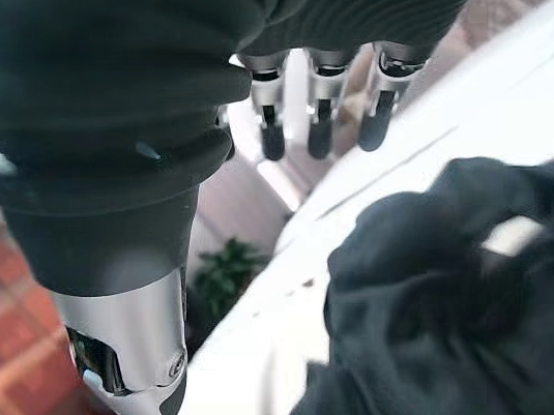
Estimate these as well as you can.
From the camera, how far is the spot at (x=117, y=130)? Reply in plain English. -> Along the camera's viewing axis, the spot at (x=117, y=130) is 5.2 cm out.
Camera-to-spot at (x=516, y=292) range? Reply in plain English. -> Seen from the camera, the spot at (x=516, y=292) lies at a depth of 16.7 cm.
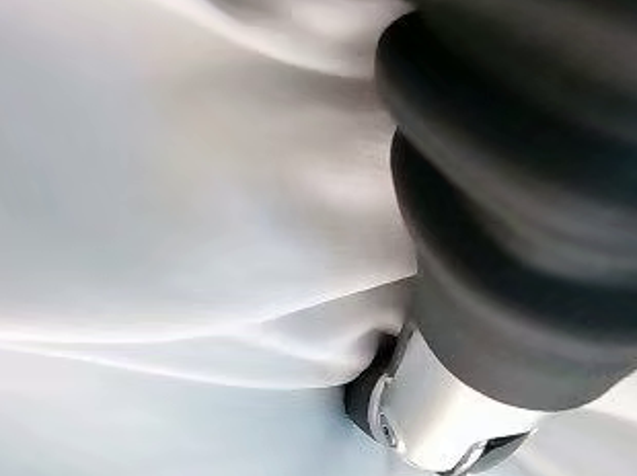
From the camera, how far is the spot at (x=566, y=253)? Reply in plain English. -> Along the camera's viewing axis, the spot at (x=566, y=253) is 7.9 cm out.
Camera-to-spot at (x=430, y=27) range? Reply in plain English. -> Seen from the camera, the spot at (x=430, y=27) lies at a depth of 7.3 cm.
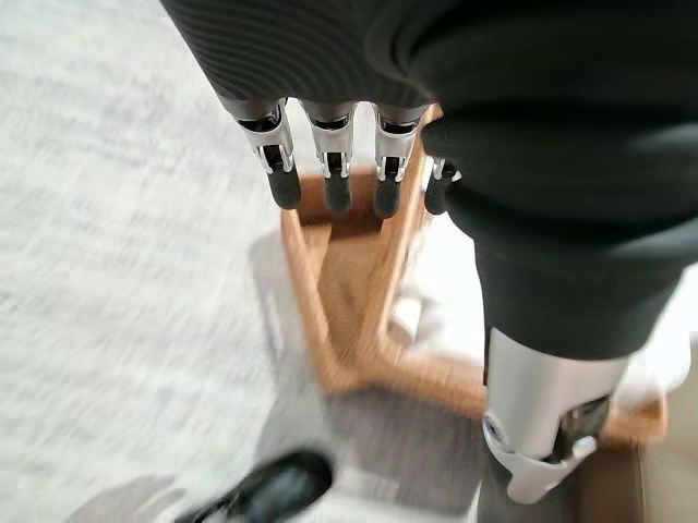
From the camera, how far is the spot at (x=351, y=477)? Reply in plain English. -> Along the camera's viewing axis, the spot at (x=351, y=477) is 44.6 cm out.
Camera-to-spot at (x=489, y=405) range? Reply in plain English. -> Seen from the camera, the spot at (x=489, y=405) lies at a depth of 9.1 cm.
